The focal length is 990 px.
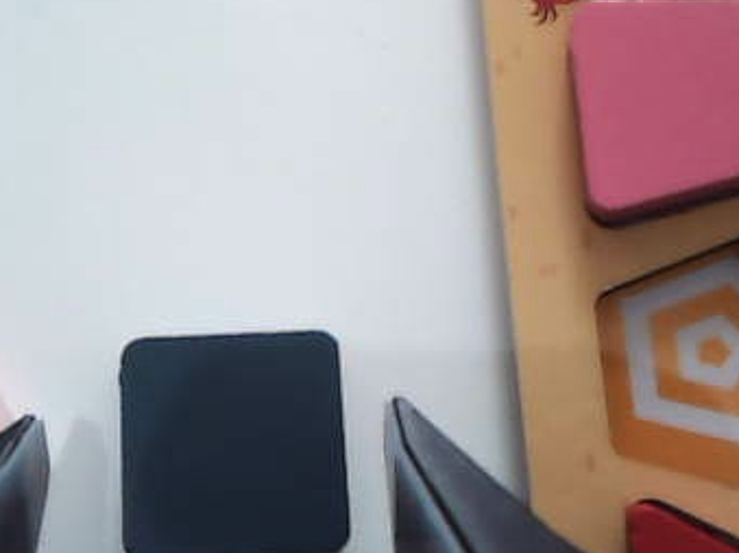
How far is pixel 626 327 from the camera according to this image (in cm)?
16.4

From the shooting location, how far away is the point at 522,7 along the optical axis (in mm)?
176

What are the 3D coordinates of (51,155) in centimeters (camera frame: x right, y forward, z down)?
(-5.6, 17.0, -2.1)

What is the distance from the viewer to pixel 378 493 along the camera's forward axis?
0.166 m

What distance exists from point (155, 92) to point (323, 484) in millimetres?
80

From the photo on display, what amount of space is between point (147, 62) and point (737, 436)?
0.116 m

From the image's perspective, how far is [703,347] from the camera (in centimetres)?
16.1

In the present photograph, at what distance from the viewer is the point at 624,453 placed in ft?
0.527

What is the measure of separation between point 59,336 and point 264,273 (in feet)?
0.120

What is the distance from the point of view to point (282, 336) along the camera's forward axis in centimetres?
13.9

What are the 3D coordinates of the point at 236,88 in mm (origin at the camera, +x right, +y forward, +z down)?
(-24, 177, -34)

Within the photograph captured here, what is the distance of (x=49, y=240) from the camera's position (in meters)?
0.167

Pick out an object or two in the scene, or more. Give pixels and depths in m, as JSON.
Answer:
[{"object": "cube", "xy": [236, 443], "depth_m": 0.135}, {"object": "pink block", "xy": [703, 107], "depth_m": 0.159}]

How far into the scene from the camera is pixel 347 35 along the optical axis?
181mm

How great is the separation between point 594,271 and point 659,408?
24 millimetres
